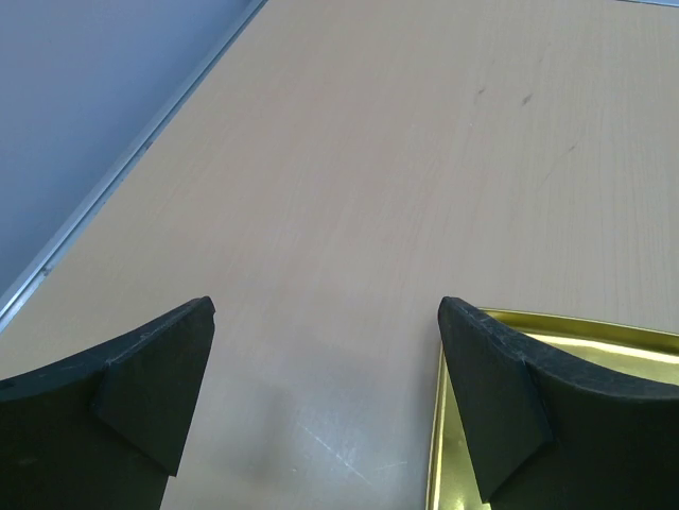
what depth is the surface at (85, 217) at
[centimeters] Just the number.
29.4
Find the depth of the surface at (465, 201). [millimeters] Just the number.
259
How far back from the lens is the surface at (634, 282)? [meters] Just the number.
0.222
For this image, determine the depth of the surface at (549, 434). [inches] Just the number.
2.9
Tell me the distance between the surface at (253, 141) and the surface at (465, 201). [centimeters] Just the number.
15.5
